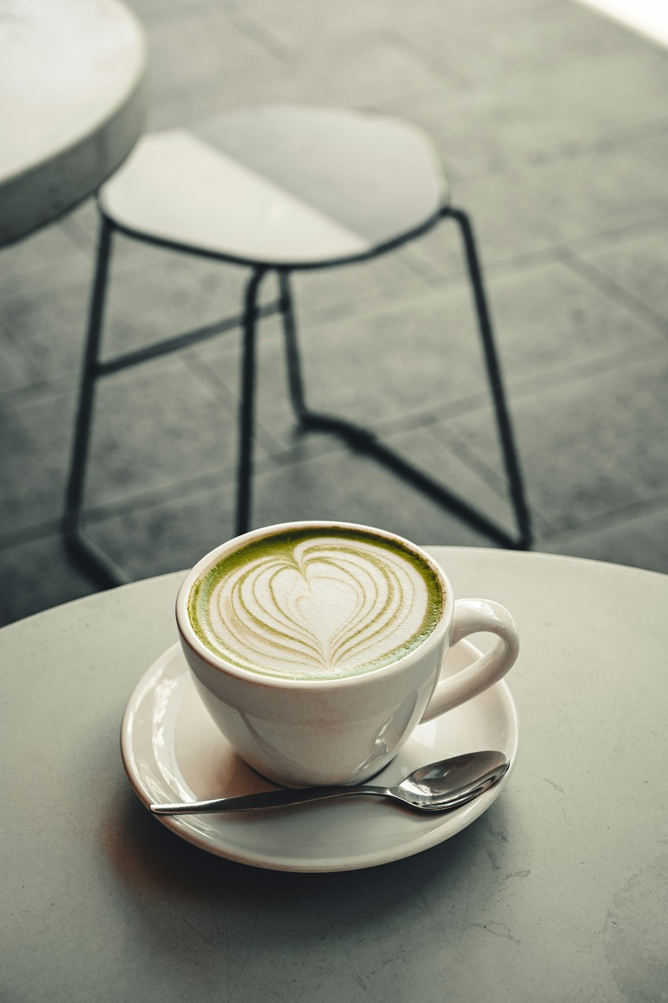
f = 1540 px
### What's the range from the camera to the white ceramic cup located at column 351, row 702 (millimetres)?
555 mm

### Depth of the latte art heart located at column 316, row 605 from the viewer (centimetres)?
59.1 cm

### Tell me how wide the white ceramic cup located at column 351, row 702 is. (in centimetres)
9.6 cm

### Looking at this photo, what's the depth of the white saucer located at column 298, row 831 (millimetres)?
569 mm

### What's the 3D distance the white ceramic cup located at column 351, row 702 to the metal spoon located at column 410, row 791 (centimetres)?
5.1 cm

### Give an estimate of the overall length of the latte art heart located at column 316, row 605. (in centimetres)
9.6 cm

